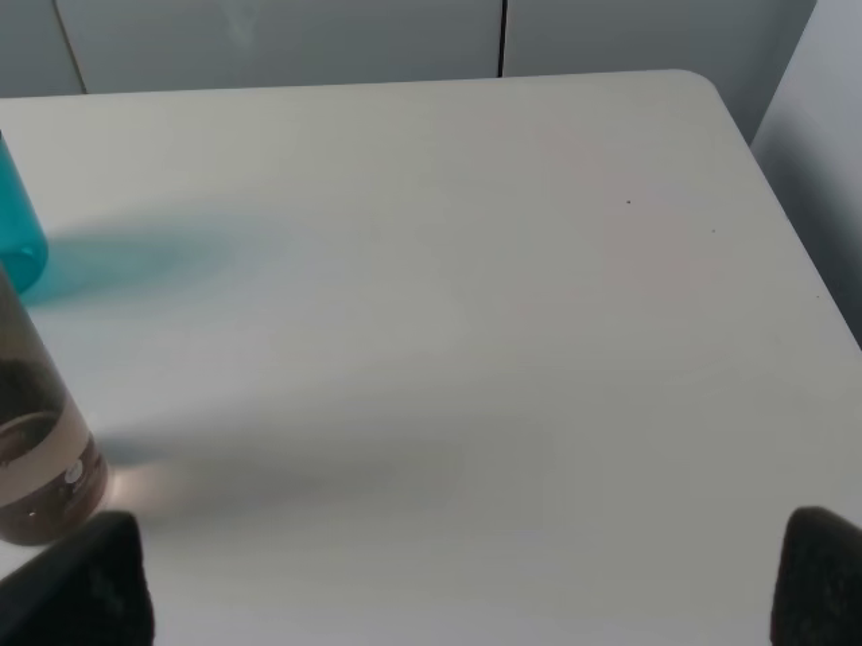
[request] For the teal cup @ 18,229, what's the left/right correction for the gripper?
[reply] left: 23.5cm
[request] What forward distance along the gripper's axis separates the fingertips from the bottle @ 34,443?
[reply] 20.2cm
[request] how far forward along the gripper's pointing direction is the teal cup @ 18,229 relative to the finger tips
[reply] 37.7cm
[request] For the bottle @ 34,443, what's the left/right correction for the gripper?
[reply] left: 16.1cm
